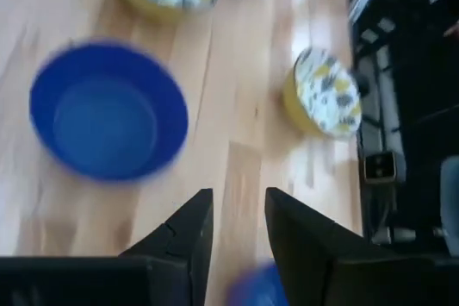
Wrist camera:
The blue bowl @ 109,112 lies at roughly 264 millimetres from the camera.
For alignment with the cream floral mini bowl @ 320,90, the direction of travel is right.
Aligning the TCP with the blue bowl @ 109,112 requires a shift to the left.
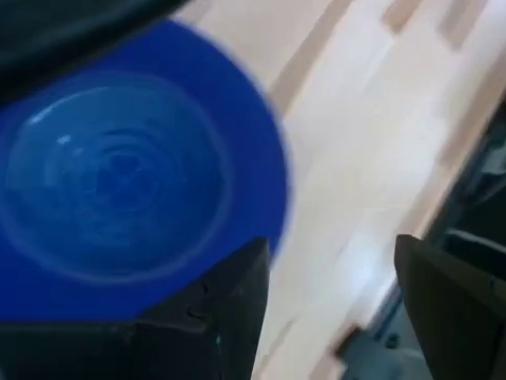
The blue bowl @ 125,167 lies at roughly 154 millimetres from the camera.
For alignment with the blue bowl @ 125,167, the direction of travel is left.
